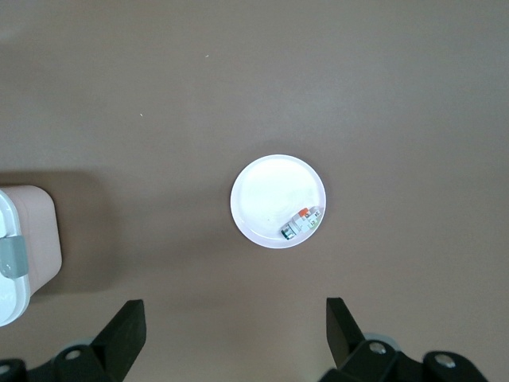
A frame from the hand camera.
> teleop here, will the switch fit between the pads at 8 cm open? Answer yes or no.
not in this picture
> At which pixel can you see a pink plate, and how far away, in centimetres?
[267, 192], 60.6 cm
